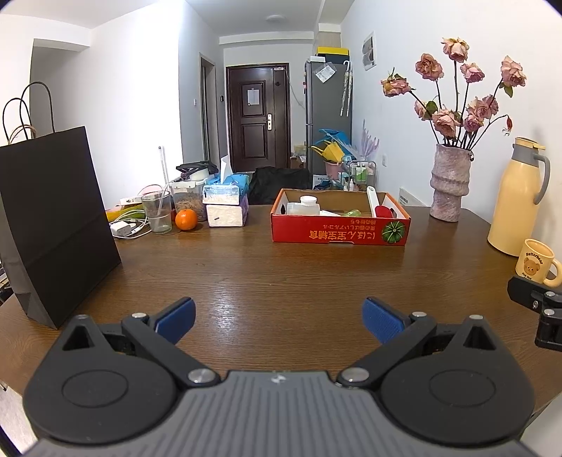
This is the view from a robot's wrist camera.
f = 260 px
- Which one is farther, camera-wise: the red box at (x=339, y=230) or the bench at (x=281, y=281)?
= red box
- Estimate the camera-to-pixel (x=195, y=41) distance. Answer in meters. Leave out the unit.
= 2.65
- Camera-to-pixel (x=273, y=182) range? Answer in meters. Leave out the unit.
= 2.02
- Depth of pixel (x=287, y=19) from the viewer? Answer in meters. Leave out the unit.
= 3.02
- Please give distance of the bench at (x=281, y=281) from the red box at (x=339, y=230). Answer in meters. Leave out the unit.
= 0.20
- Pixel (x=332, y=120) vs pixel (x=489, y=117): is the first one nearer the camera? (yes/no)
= no
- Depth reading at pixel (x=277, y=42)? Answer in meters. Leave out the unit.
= 3.81
